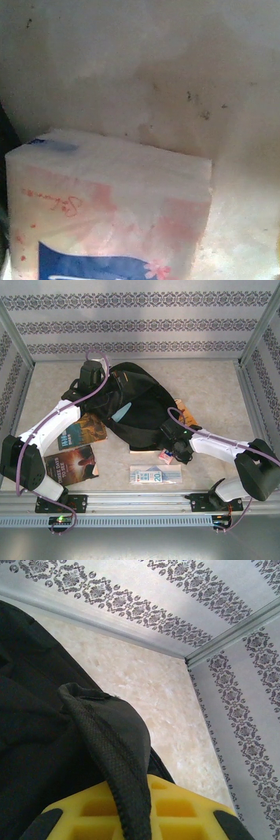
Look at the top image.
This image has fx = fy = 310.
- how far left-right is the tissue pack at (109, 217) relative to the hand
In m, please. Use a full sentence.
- Laterally, the tissue pack at (109, 217) lies away from the gripper tips by 0.008 m to the left.
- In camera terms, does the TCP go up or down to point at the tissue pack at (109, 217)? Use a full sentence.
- In the wrist camera image, pointing straight at the tissue pack at (109, 217) requires the gripper to move up.
